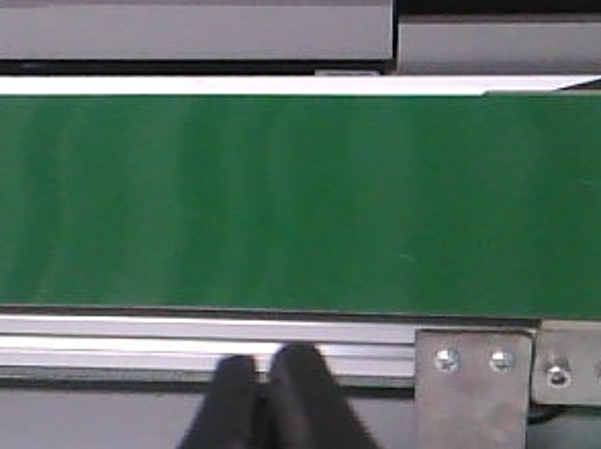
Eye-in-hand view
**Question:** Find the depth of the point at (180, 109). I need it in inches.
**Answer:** roughly 16.4 inches

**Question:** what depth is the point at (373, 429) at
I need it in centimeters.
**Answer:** roughly 33.1 centimeters

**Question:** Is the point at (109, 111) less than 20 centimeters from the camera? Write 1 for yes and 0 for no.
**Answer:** 0

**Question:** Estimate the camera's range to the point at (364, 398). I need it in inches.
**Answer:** roughly 12.7 inches

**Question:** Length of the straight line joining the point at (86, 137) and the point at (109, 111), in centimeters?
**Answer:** roughly 2.2 centimeters

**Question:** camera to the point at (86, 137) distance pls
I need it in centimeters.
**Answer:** roughly 40.0 centimeters

